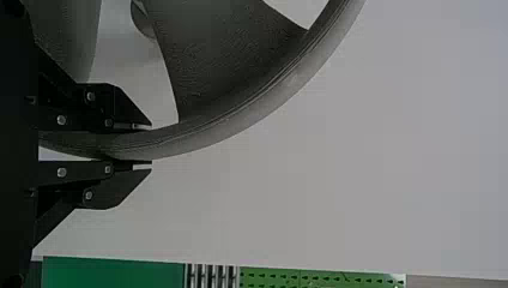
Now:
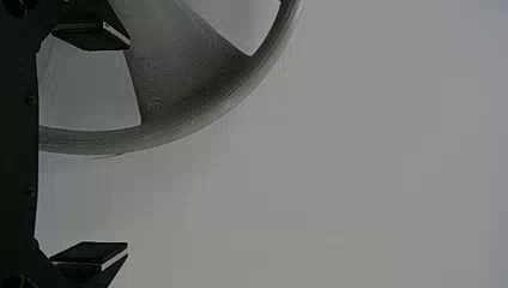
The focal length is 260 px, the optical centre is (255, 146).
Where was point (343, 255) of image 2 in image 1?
[340, 226]
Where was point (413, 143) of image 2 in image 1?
[391, 135]
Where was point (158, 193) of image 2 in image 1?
[194, 182]
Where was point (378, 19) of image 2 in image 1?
[356, 42]
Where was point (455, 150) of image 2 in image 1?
[425, 140]
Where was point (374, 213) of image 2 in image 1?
[363, 192]
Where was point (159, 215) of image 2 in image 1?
[195, 199]
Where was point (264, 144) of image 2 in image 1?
[273, 141]
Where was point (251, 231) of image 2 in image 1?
[266, 209]
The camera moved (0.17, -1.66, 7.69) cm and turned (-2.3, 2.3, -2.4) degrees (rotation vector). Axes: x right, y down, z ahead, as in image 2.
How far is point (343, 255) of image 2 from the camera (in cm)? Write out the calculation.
In image 1: (340, 226)
Lens distortion: small
Corrected for the turn = (340, 226) rotated by (2.3, -2.3, 2.4) degrees = (325, 217)
Shift in y = 217 - 255 = -38 px
Pixels from centre = 217 - 146 = 71 px
Depth = (focal length · move down - pixels from centre · move ahead) / shift = (260 · (-1.66) - 71 · 7.69) / (-38) = (-431.6 - 545.99) / (-38) = -977.59 / (-38) = 25.7 cm
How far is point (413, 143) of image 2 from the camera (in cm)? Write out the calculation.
In image 1: (391, 135)
Lens distortion: small
Corrected for the turn = (391, 135) rotated by (2.3, -2.3, 2.4) degrees = (379, 130)
Shift in x = 379 - 413 = -34 px
Pixels from centre = 379 - 255 = 124 px
Depth = (focal length · move right - pixels from centre · move ahead) / shift = (260 · 0.17 - 124 · 7.69) / (-34) = (44.2 - 953.56) / (-34) = -909.36 / (-34) = 26.7 cm
